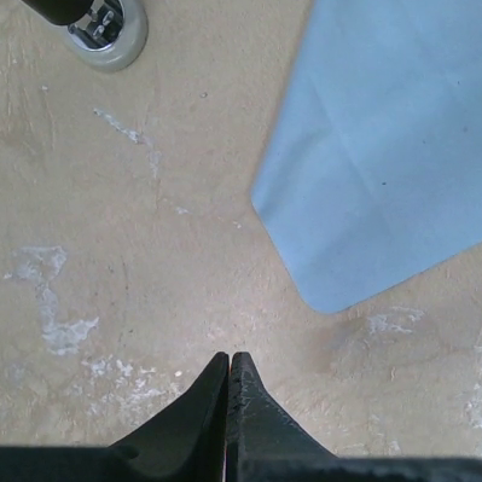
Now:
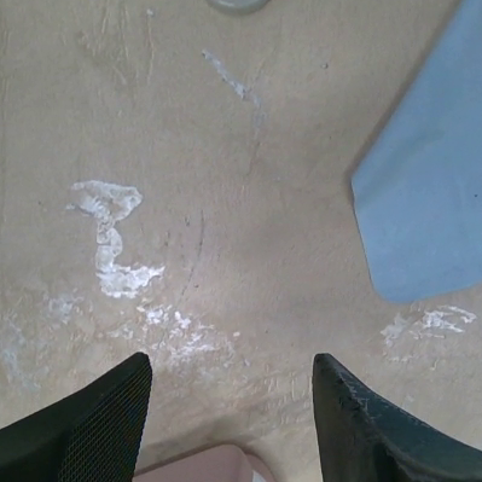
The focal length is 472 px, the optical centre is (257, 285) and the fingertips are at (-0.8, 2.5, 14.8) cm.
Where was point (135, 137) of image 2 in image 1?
[52, 199]
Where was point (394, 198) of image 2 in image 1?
[300, 204]
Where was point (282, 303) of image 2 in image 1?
[215, 334]
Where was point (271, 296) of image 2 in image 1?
[203, 328]
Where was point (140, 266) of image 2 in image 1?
[77, 320]
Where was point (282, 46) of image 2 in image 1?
[161, 87]
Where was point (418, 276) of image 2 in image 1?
[347, 280]
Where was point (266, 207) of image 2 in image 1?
[179, 240]
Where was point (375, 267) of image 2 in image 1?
[299, 279]
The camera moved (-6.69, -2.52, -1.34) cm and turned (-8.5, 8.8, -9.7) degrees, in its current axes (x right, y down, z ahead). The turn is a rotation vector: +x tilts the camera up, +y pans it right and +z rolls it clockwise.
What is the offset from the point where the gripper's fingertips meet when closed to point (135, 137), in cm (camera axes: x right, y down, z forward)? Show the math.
Same point in image 1: (52, 199)
Lens distortion: small
With the camera's turn undone = (52, 199) rotated by (8.5, -8.8, 9.7) degrees = (-27, 68)
Shift in x = -27 - 135 = -162 px
Pixels from centre = -27 - 257 = -284 px
Depth = (focal length * move right - pixels from centre * move ahead) / shift = (472 * (-6.69) - (-284) * (-1.34)) / (-162) = (-3157.68 - 380.56) / (-162) = -3538.24 / (-162) = 21.8 cm
Right of the camera = (x - centre x) * depth / focal length = (135 - 257) * 21.8 / 472 = -5.6 cm
Down from the camera = (y - centre y) * depth / focal length = (137 - 285) * 21.8 / 472 = -6.8 cm
From the fingertips = (right, down, depth) - fingertips = (-5.6, -6.8, 21.8) - (-0.8, 2.5, 14.8) = (-4.8, -9.3, 7.0) cm
Would closing now pinch that exact spot? no
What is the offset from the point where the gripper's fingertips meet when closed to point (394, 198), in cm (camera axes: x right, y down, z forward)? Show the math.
Same point in image 1: (300, 204)
Lens distortion: small
With the camera's turn undone = (300, 204) rotated by (8.5, -8.8, 9.7) degrees = (247, 133)
Shift in x = 247 - 394 = -147 px
Pixels from centre = 247 - 257 = -10 px
Depth = (focal length * move right - pixels from centre * move ahead) / shift = (472 * (-6.69) - (-10) * (-1.34)) / (-147) = (-3157.68 - 13.4) / (-147) = -3171.08 / (-147) = 21.6 cm
Right of the camera = (x - centre x) * depth / focal length = (394 - 257) * 21.6 / 472 = 6.3 cm
Down from the camera = (y - centre y) * depth / focal length = (198 - 285) * 21.6 / 472 = -4.0 cm
From the fingertips = (right, down, depth) - fingertips = (6.3, -4.0, 21.6) - (-0.8, 2.5, 14.8) = (7.1, -6.5, 6.8) cm
Would closing now pinch that exact spot? no
